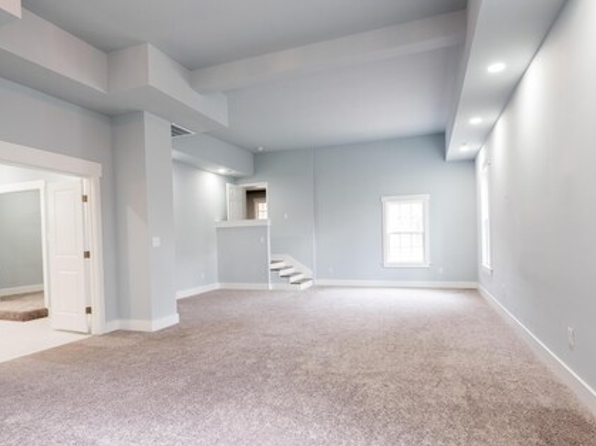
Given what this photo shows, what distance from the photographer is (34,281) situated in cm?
798

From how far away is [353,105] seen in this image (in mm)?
6146

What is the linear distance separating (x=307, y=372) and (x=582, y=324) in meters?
1.95

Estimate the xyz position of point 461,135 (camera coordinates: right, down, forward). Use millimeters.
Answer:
(2564, -1355, 6076)

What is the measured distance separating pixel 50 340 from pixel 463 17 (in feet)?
17.9

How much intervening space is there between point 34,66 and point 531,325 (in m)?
5.20

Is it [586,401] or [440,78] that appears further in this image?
[440,78]

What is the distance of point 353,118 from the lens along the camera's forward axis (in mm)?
6803

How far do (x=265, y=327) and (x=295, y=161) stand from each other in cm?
514

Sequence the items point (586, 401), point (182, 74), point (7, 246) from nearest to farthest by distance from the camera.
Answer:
point (586, 401)
point (182, 74)
point (7, 246)

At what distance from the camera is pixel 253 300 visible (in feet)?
22.5

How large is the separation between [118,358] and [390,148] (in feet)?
22.3

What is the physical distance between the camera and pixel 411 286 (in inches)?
322

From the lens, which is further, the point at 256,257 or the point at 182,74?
the point at 256,257

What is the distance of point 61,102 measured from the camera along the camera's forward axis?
14.0ft

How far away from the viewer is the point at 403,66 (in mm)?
4760

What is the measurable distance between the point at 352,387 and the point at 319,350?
38.3 inches

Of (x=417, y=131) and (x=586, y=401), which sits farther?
(x=417, y=131)

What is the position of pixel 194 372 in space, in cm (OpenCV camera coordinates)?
(-87, 126, 310)

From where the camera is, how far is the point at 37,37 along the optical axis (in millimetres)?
3451

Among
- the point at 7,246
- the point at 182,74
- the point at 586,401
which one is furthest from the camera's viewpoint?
the point at 7,246

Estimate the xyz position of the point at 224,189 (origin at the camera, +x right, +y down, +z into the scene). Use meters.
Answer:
(-1.78, -0.78, 9.19)

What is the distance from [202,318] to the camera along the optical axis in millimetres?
5282
